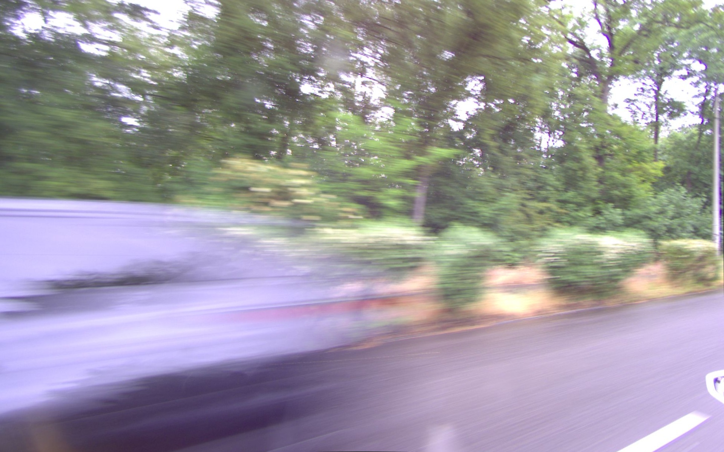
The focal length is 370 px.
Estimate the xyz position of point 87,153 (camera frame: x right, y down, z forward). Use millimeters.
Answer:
(-8430, -2196, 11301)

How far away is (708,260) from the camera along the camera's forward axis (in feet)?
37.8

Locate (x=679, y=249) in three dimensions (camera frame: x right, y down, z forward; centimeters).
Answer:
(896, 58, 1057)

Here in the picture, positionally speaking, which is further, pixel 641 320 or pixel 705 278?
pixel 705 278

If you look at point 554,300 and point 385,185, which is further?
point 385,185

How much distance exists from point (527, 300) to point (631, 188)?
19.4m

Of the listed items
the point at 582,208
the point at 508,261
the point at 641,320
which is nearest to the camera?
the point at 641,320

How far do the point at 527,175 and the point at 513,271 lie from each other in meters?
9.36

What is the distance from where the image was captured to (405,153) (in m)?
14.7

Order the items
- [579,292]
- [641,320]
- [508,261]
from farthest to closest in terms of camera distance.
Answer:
[508,261] → [579,292] → [641,320]

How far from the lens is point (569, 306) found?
7783mm

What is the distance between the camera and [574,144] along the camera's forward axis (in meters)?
20.8

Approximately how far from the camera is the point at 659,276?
10604mm

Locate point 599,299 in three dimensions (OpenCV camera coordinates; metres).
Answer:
(5.35, 1.55, 8.47)

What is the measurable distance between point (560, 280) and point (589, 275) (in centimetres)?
79

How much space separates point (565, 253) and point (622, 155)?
19.9 m

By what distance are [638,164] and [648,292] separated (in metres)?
17.0

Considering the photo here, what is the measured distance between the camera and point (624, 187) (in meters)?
22.1

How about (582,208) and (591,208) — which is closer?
(582,208)

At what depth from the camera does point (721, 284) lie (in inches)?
459

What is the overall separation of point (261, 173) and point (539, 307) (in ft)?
24.1

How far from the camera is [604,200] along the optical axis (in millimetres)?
23029

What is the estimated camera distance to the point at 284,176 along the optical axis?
10157 millimetres
